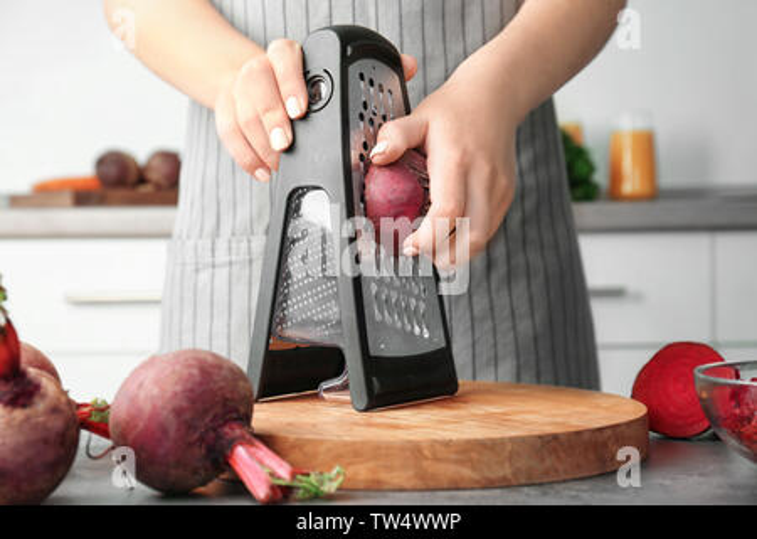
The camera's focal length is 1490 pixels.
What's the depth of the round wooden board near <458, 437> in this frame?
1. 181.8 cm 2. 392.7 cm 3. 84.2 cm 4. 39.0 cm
3. 84.2 cm
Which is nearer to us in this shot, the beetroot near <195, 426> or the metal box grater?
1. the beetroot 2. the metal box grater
1. the beetroot
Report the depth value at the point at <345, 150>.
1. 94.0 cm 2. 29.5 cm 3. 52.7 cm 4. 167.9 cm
1. 94.0 cm
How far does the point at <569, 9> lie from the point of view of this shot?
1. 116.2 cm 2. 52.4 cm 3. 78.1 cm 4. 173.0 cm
1. 116.2 cm
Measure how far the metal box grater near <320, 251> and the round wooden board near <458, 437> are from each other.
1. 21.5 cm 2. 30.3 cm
1. 21.5 cm
